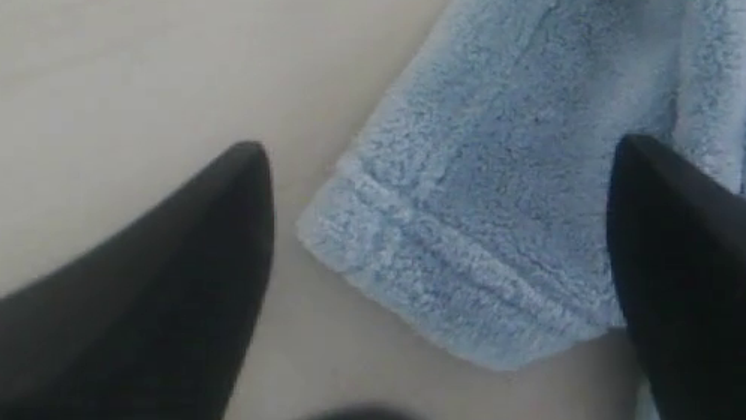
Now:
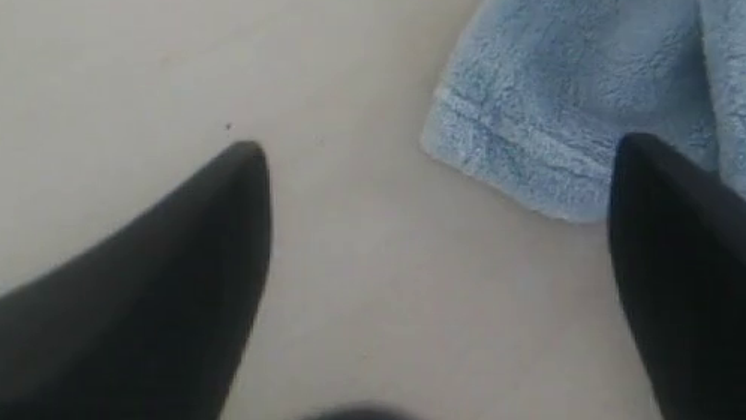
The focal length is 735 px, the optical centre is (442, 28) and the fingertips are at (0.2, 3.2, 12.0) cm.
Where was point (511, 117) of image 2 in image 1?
[437, 215]
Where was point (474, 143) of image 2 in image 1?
[375, 243]
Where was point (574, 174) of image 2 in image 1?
[503, 300]
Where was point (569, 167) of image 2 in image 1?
[499, 289]
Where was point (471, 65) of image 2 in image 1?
[399, 137]
